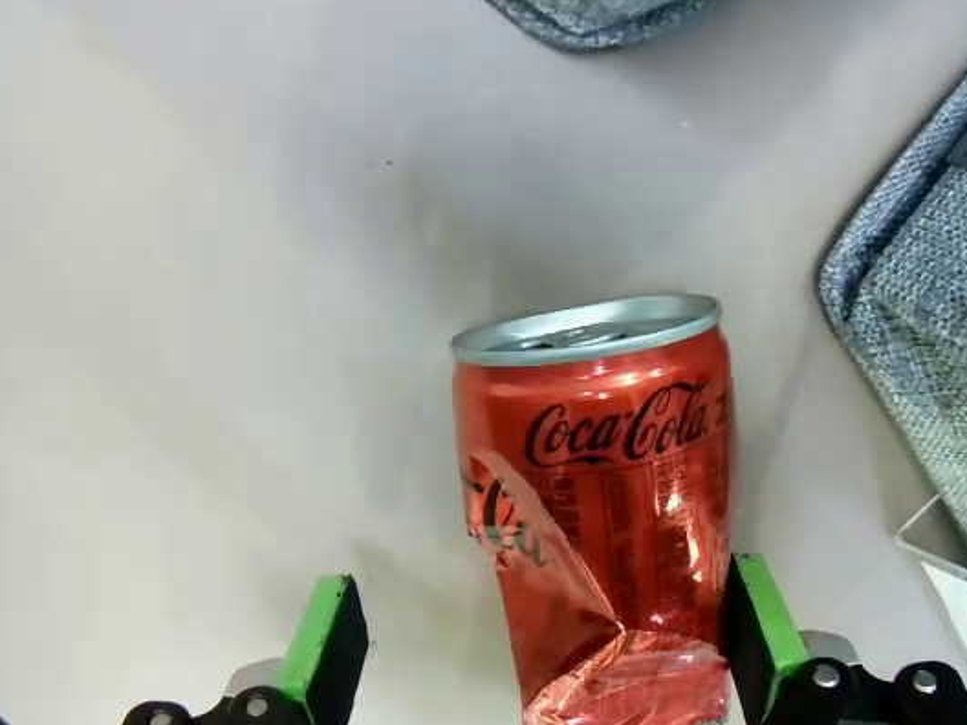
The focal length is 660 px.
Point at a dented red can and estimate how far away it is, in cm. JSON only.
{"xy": [599, 508], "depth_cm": 10.7}
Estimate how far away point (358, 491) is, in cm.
16.0
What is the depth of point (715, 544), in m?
0.113
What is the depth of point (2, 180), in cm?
13.3
